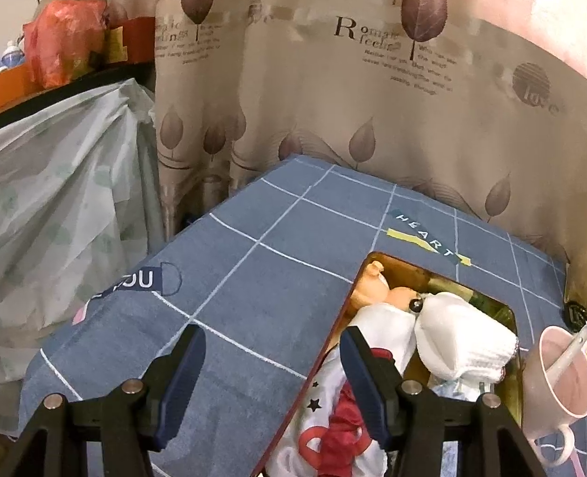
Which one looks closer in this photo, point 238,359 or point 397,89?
point 238,359

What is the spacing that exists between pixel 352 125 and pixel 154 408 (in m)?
0.53

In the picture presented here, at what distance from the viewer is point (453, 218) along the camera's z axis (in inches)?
17.80

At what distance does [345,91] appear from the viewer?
18.31 inches

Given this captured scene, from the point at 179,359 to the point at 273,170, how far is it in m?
0.44

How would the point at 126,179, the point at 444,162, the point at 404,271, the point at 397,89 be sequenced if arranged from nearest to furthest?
the point at 404,271, the point at 397,89, the point at 444,162, the point at 126,179

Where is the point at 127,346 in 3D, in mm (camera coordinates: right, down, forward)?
(-140, 91, 201)

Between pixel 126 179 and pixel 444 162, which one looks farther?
pixel 126 179

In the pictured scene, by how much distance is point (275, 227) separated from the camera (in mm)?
360

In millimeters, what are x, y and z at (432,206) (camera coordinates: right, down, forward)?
(252, -60, 471)

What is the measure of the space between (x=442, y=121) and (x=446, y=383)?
413 mm

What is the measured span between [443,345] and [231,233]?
25.5cm

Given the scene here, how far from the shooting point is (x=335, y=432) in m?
0.14

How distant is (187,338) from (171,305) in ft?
0.54

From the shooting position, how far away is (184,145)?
1.809 ft

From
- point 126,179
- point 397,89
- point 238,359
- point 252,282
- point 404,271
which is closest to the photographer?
point 238,359

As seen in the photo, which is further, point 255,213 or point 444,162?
point 444,162

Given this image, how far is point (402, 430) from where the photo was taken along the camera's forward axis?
61 millimetres

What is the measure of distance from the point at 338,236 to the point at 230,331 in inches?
7.59

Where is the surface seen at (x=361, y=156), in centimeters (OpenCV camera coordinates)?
(13.0, -15.7, 52.0)

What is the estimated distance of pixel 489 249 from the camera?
0.39 m

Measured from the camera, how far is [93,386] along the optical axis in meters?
0.16

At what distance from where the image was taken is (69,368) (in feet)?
0.55
